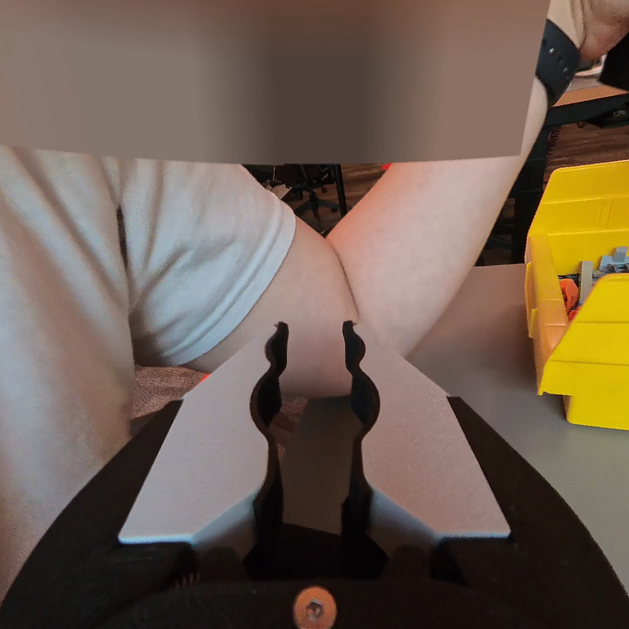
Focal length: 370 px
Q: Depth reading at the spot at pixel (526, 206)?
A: 138.6 cm
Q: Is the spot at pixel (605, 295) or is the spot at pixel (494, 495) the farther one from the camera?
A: the spot at pixel (605, 295)
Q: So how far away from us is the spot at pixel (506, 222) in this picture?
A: 215.3 cm
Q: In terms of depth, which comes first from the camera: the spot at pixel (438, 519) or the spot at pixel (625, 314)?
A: the spot at pixel (438, 519)
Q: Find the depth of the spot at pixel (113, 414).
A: 17.7 cm
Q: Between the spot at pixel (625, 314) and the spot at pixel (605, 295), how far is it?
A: 1.4 cm
